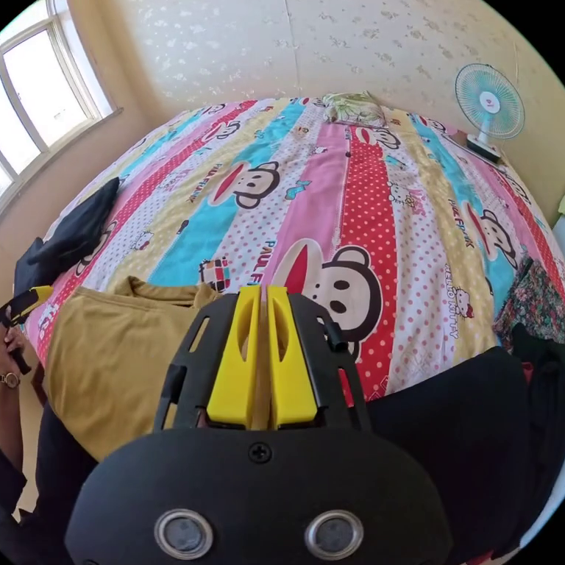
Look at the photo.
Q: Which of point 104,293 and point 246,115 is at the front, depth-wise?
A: point 104,293
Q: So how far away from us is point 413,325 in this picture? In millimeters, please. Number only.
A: 289
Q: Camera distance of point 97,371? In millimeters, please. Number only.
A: 249
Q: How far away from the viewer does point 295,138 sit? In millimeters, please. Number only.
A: 669
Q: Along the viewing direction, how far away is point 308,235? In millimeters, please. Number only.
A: 404
